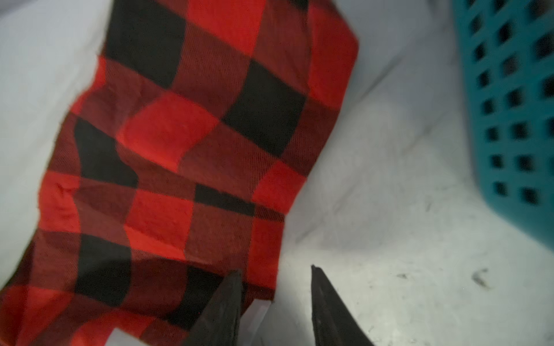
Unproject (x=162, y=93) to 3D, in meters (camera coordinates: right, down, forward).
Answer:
(-0.065, -0.041, 0.114)

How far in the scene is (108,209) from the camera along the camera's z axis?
0.118 metres

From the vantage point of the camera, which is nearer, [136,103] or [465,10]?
[465,10]

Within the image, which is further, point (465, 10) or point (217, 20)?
point (217, 20)

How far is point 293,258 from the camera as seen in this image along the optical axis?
11.2 centimetres

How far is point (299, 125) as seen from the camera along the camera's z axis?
0.104 m

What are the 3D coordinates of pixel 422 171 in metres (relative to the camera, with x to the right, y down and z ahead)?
(0.077, 0.001, 0.101)

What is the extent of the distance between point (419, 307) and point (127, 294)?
16.8 centimetres

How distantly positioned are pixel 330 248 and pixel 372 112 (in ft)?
0.239

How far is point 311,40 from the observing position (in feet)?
0.335

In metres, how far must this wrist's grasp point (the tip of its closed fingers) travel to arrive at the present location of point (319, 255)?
0.031

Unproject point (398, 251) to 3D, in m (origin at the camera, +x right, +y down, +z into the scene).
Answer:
(0.066, 0.042, 0.104)

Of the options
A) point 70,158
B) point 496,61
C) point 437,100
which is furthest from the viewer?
point 70,158

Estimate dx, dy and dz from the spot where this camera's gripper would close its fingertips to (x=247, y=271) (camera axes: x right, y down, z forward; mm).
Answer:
(-14, 5, 17)

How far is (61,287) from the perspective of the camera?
4.91 inches

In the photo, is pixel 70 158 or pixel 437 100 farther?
pixel 70 158

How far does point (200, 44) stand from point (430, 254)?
164mm

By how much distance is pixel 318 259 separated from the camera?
110mm

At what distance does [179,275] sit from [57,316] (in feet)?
0.251

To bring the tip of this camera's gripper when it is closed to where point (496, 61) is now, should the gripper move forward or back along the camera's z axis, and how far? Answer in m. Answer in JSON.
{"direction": "back", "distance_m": 0.022}

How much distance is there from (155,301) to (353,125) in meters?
0.150

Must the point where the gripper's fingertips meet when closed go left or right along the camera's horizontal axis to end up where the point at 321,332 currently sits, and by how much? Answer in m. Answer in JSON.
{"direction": "right", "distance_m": 0.020}

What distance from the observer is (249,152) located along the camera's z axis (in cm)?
10.5

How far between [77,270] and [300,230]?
0.146 m

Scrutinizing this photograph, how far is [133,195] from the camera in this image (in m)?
0.118

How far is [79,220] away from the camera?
12.3cm

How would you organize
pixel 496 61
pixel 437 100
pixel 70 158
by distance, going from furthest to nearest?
pixel 70 158
pixel 437 100
pixel 496 61
